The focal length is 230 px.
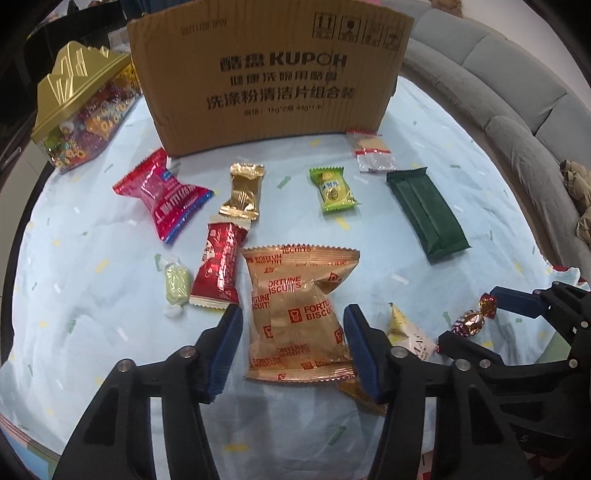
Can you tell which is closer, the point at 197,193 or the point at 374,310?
the point at 374,310

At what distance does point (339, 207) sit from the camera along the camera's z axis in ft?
0.547

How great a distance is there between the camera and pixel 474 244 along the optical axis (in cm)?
16.8

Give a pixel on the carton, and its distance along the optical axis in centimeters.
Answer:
(270, 78), 14.4 centimeters

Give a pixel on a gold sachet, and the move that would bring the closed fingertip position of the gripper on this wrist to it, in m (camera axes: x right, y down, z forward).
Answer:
(244, 192), offset (-0.037, -0.079, 0.037)

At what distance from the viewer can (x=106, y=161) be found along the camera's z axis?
0.200 meters

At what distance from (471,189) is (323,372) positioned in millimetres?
257

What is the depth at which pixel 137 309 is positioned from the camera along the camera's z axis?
131 millimetres

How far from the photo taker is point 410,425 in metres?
0.042

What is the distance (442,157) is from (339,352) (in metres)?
0.260

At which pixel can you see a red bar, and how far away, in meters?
[218, 270], 0.133 meters

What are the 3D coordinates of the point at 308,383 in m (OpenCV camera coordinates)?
(0.009, 0.079, 0.120)

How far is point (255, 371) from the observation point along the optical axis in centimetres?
11.7

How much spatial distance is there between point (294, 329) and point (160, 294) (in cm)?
10.0

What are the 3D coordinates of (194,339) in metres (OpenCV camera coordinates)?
(-0.063, 0.056, 0.127)

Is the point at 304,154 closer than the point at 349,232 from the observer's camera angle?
No

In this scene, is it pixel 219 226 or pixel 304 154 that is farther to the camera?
pixel 304 154

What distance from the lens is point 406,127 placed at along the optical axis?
0.785 feet

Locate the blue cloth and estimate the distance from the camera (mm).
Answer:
(382, 230), 168 mm

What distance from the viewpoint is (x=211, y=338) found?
0.282 feet

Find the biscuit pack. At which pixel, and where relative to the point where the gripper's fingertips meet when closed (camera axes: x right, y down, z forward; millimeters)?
(301,314), offset (4, -5, -27)

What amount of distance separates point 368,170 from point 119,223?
0.235 metres
